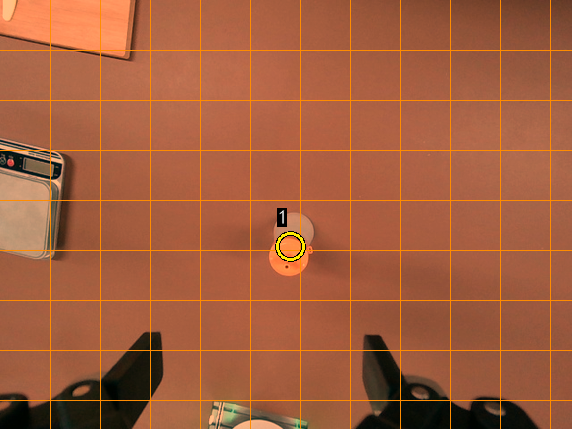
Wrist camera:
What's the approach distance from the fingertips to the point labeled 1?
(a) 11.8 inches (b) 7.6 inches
(a) 11.8 inches
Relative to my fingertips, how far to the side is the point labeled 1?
right 0.7 inches
